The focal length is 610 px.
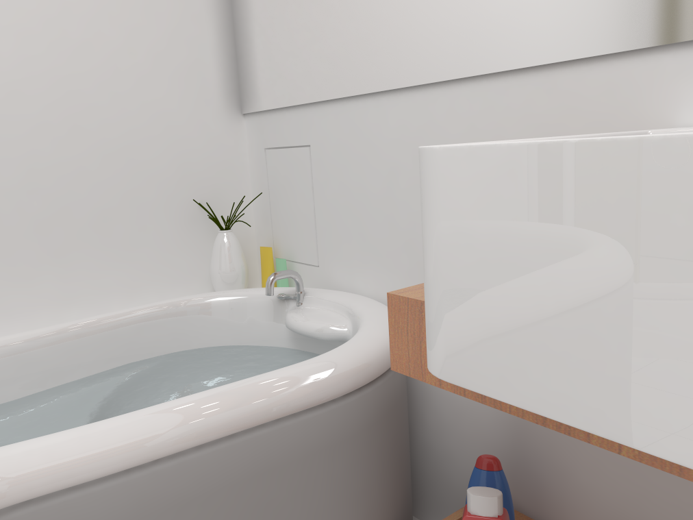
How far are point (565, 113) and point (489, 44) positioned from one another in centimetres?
20

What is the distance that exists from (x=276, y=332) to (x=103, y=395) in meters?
0.45

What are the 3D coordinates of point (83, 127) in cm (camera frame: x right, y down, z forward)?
(-69, -35, 159)

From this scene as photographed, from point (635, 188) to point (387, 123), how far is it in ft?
3.33

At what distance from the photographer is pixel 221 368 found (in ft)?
4.68

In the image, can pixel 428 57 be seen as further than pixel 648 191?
Yes

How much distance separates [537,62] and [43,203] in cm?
123

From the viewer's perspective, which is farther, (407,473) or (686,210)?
(407,473)

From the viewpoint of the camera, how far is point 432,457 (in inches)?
56.6

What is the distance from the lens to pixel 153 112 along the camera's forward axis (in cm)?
170

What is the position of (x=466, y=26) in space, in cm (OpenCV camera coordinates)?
(23, -44, 115)

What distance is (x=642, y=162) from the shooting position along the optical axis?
39cm

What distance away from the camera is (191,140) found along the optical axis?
1775mm

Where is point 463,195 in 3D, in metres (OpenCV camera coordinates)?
(0.10, -0.05, 0.51)

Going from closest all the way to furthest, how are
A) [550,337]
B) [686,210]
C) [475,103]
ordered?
[686,210] → [550,337] → [475,103]

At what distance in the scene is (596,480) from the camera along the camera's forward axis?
1094mm

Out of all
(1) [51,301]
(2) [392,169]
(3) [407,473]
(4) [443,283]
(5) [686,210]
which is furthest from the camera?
(1) [51,301]

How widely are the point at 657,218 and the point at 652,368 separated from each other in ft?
0.33

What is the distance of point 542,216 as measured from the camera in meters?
0.46

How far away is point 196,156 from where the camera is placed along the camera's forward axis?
5.87 ft

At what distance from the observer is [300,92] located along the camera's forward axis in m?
1.60

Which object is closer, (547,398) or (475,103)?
(547,398)

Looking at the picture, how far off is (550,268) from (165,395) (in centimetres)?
102
